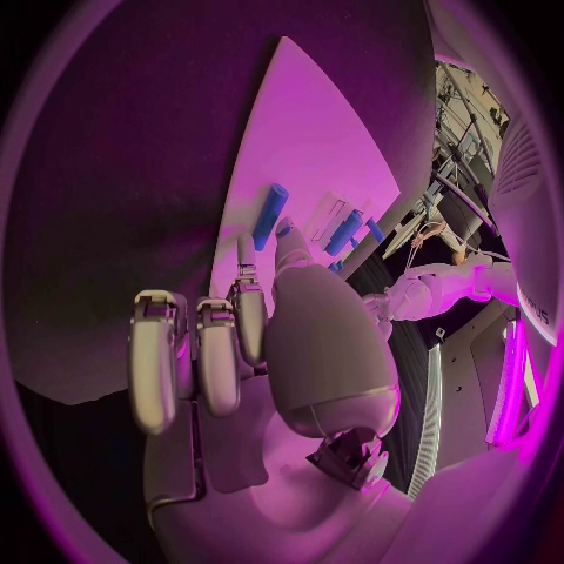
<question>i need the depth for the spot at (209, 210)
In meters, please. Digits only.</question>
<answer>0.104</answer>
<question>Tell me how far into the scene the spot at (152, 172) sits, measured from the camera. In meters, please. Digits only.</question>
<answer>0.062</answer>
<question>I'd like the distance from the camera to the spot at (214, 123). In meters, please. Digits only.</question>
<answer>0.064</answer>
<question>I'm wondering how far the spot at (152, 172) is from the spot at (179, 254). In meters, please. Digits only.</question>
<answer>0.061</answer>
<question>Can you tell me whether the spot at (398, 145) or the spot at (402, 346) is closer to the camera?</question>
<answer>spot at (398, 145)</answer>
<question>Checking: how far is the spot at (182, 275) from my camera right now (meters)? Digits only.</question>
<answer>0.131</answer>
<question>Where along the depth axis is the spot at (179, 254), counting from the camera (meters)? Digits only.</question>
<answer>0.113</answer>
